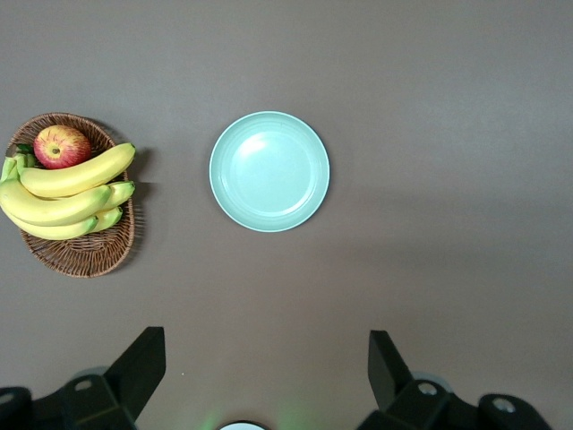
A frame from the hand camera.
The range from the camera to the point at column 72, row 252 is 24.3 in.
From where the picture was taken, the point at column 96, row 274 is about 23.8 in away.
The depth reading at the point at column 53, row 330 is 26.0 in.
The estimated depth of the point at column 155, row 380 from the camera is 5.6 in.
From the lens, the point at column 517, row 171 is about 23.2 in away.
